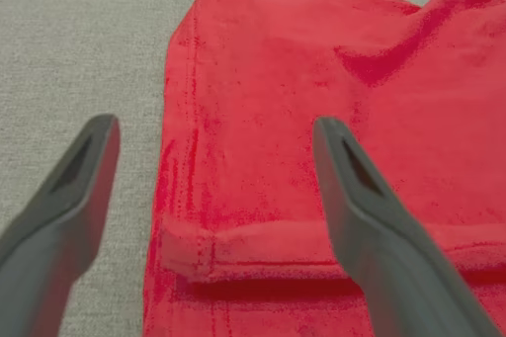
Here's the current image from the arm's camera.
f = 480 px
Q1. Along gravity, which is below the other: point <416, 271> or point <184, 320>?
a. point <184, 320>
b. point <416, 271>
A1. a.

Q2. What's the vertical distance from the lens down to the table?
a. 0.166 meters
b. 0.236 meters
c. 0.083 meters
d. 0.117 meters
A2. a.

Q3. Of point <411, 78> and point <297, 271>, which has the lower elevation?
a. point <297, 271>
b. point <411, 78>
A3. b.

